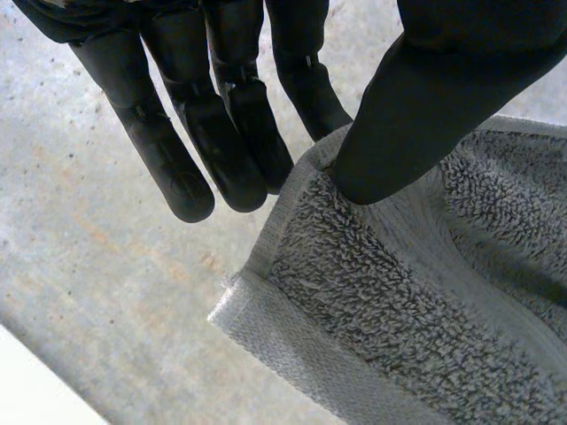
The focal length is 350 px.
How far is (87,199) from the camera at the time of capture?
25.65 inches

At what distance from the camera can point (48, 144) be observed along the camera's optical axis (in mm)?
659

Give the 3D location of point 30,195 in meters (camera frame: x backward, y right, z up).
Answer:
(-0.644, -0.474, 0.038)

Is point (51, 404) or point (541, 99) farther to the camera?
point (541, 99)

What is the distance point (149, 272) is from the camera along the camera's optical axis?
2.110 feet

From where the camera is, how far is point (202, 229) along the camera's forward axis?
661mm

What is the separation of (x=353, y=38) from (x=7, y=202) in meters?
0.756

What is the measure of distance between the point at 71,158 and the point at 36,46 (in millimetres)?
243

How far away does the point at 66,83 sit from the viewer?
678 mm

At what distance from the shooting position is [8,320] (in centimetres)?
61.3

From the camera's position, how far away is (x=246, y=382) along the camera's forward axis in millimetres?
630

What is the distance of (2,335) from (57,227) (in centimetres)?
20.0

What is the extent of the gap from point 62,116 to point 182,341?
490 millimetres

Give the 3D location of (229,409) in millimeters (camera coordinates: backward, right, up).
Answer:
(-621, -99, -349)

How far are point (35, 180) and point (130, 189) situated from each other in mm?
176

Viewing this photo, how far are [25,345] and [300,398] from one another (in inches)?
19.64

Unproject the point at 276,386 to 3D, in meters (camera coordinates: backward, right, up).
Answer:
(-0.632, -0.014, -0.313)

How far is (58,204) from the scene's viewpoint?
64.6 cm

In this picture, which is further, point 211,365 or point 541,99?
point 541,99

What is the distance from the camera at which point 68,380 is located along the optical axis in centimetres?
60.8
